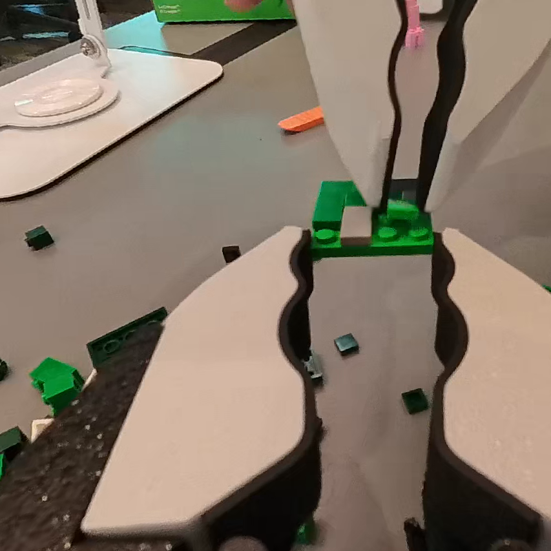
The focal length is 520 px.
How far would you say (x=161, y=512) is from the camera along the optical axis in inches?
2.66

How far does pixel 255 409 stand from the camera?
3.13 inches

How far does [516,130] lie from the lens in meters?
0.326

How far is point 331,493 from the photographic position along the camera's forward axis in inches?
6.77

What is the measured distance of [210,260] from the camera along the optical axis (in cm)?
27.6

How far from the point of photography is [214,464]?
72mm

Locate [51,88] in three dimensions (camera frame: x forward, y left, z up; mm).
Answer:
(457, 169, 149)

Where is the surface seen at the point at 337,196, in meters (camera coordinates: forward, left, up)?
(0.147, -0.019, 0.022)

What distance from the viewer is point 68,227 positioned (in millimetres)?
319

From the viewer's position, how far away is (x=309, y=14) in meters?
0.118

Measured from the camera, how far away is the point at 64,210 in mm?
332
